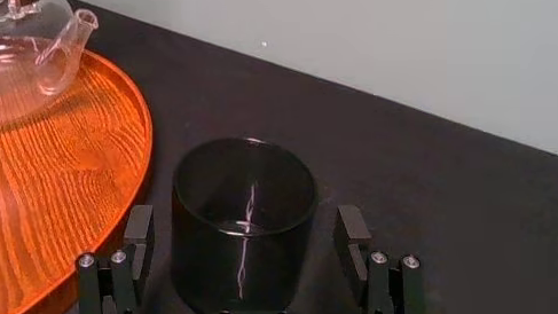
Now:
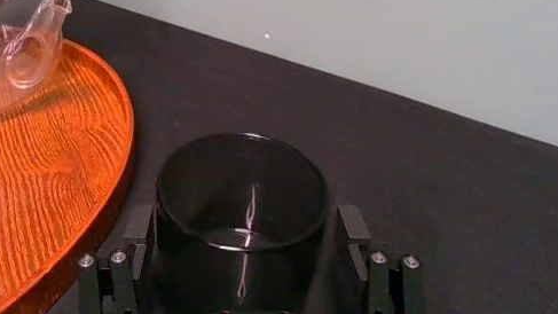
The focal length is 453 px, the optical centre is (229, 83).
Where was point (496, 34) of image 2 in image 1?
[471, 45]
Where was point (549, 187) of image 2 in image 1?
[515, 179]
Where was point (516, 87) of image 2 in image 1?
[488, 92]
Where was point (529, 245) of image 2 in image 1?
[496, 229]
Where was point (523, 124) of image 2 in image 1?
[494, 124]
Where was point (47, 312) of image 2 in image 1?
hidden
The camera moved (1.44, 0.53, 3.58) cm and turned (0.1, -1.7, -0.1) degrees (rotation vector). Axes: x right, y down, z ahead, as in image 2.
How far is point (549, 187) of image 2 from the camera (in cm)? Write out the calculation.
Same point in image 1: (515, 179)
Lens distortion: small
Corrected for the turn = (515, 179) rotated by (-0.1, 1.7, 0.1) degrees = (534, 182)
Shift in x = 534 - 549 = -15 px
Pixels from centre = 534 - 229 = 305 px
Depth = (focal length × move right - pixels from centre × move ahead) / shift = (453 × 1.44 - 305 × 3.58) / (-15) = (652.32 - 1091.9) / (-15) = -439.58 / (-15) = 29.3 cm
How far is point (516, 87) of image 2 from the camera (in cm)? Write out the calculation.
Same point in image 1: (488, 92)
Lens distortion: small
Corrected for the turn = (488, 92) rotated by (-0.1, 1.7, 0.1) degrees = (506, 93)
Shift in x = 506 - 516 = -10 px
Pixels from centre = 506 - 229 = 277 px
Depth = (focal length × move right - pixels from centre × move ahead) / shift = (453 × 1.44 - 277 × 3.58) / (-10) = (652.32 - 991.66) / (-10) = -339.34 / (-10) = 33.9 cm
